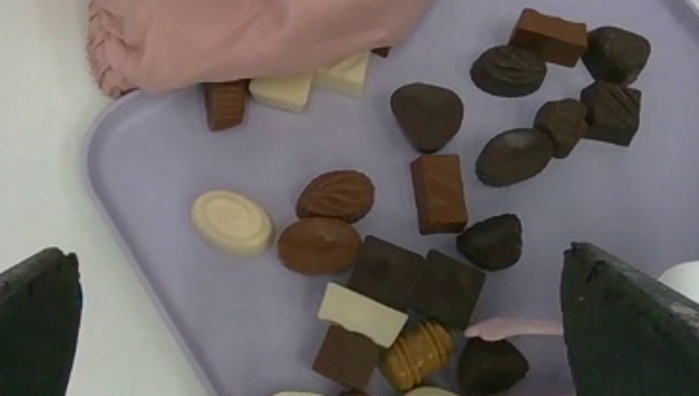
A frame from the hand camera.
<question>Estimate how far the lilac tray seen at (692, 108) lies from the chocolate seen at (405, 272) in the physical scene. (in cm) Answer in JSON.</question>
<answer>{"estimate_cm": 18}</answer>
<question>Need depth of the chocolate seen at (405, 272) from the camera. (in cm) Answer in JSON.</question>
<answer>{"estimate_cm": 36}</answer>
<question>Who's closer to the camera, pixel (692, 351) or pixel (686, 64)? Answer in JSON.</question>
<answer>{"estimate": "pixel (692, 351)"}</answer>
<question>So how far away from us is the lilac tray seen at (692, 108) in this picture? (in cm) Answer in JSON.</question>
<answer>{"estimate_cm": 42}</answer>
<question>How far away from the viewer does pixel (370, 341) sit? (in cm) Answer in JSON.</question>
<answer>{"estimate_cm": 35}</answer>
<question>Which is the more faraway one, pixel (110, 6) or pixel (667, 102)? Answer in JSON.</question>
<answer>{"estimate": "pixel (667, 102)"}</answer>
